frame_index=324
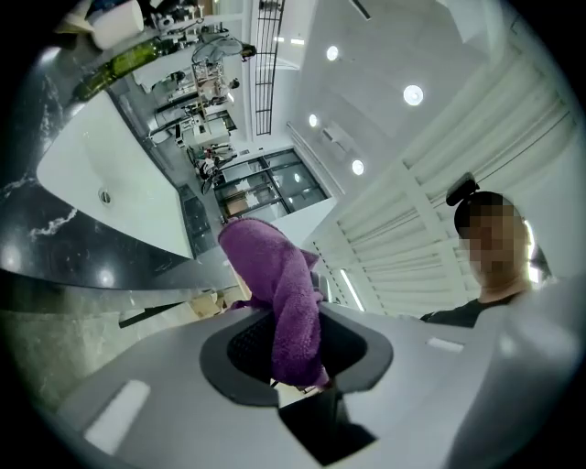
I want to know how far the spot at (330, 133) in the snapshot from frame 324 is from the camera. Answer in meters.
Roughly 4.35 metres
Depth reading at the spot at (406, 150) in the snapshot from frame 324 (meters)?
Roughly 1.01 metres
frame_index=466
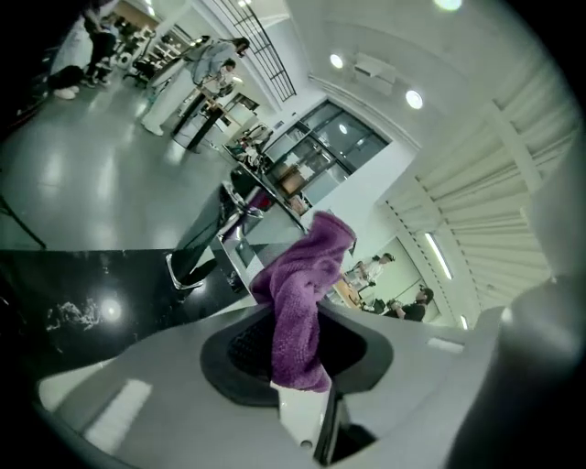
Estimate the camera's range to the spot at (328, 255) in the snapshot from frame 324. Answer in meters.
Roughly 4.21 metres
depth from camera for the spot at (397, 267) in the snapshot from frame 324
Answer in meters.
Roughly 2.00 metres
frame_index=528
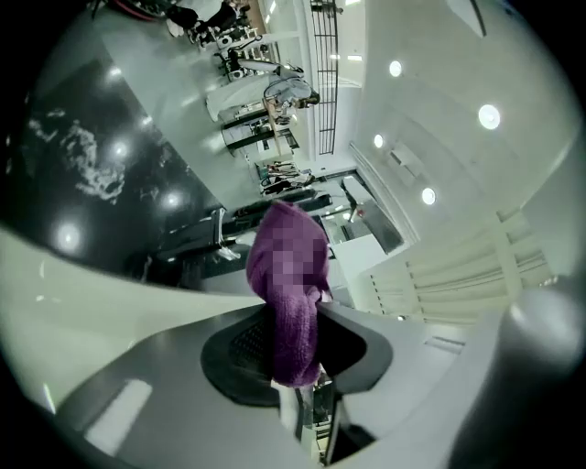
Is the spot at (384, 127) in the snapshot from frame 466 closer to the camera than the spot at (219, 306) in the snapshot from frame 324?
Nope
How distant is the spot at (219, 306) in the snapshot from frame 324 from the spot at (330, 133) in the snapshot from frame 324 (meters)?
Roughly 5.96 metres
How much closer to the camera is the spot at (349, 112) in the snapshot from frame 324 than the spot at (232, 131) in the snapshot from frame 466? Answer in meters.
1.04 metres
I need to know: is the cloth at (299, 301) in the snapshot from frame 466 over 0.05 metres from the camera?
Yep
